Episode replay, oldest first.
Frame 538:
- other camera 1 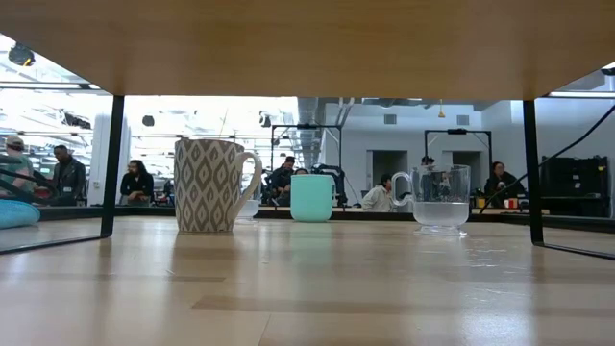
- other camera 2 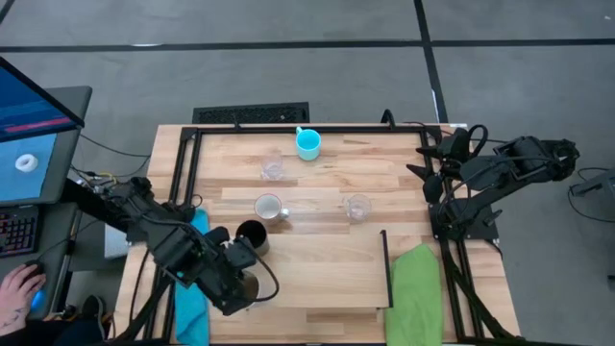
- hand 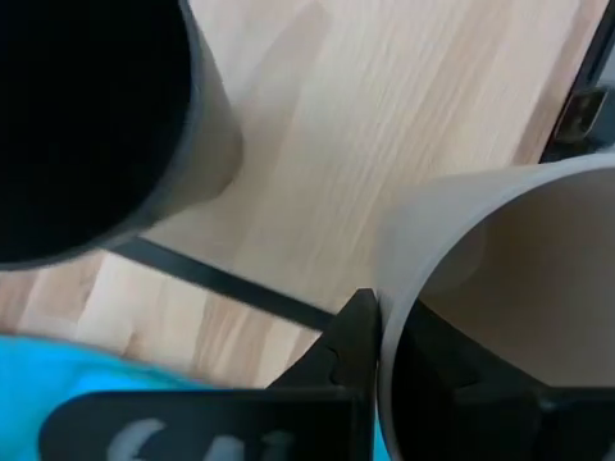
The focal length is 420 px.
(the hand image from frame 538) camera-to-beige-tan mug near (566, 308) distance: 13.2 cm.
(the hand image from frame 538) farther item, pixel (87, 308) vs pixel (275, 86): Pixel (87, 308).
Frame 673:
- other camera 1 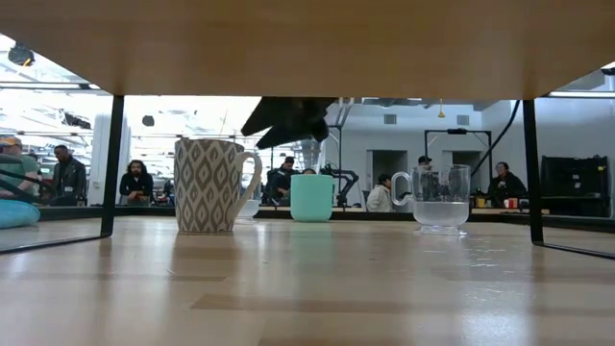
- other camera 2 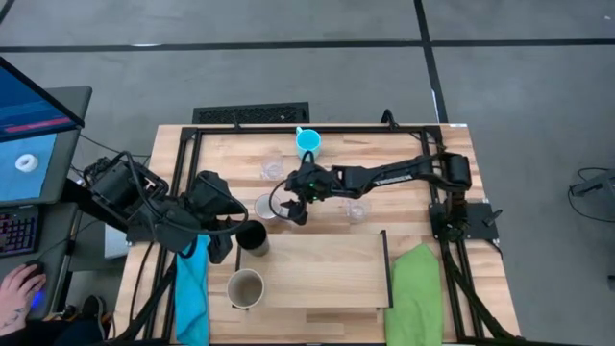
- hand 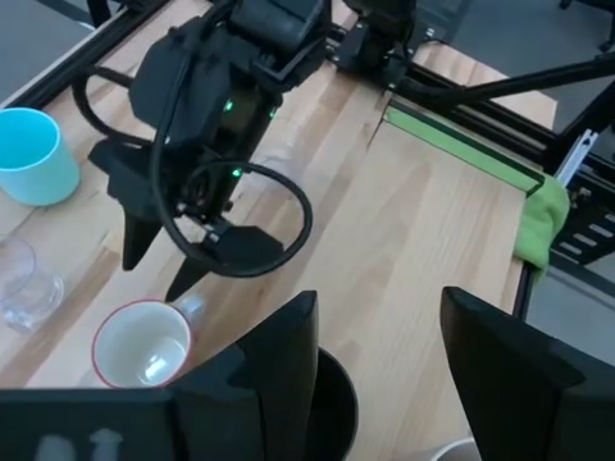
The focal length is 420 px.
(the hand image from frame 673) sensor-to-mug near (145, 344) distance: 39.1 cm.
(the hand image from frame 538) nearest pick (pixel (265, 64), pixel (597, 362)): Pixel (597, 362).
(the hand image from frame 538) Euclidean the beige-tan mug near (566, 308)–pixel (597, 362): 2.0 cm.
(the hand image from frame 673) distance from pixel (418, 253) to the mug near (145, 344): 27.7 cm.
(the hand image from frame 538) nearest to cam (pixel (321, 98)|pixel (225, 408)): Pixel (225, 408).
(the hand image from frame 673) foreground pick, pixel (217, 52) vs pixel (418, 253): Pixel (217, 52).
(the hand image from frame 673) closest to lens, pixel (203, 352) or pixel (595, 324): Pixel (203, 352).
